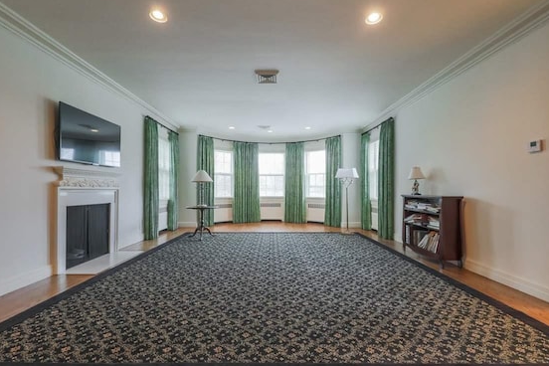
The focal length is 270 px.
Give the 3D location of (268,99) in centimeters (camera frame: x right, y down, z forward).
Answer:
(-12, -141, 466)

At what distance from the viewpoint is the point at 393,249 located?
4.42m

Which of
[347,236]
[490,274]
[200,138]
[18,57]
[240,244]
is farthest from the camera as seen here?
[200,138]

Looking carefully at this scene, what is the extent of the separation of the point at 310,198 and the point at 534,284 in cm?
552

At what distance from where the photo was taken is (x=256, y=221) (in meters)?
7.96

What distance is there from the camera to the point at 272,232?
239 inches

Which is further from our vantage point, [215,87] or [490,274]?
[215,87]

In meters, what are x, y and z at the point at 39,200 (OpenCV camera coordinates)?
(-2.54, 0.19, 2.80)

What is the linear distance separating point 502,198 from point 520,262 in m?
0.64

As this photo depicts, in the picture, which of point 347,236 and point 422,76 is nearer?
point 422,76

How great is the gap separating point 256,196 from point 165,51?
5.36 m

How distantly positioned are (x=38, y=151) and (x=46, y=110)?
0.48 meters

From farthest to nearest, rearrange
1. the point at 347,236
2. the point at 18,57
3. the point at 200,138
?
the point at 200,138 > the point at 347,236 > the point at 18,57

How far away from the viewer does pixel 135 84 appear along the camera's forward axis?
3.93 meters

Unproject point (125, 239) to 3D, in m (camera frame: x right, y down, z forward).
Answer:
(-2.49, 0.94, 4.41)

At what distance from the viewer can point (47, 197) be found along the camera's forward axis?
2.90m

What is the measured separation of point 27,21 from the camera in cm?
247

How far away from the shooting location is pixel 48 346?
165 cm

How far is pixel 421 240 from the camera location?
4006 millimetres

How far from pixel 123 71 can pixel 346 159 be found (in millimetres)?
5351

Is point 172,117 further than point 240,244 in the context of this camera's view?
Yes

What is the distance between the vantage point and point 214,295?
2464 mm

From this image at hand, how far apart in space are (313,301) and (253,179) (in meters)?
5.77
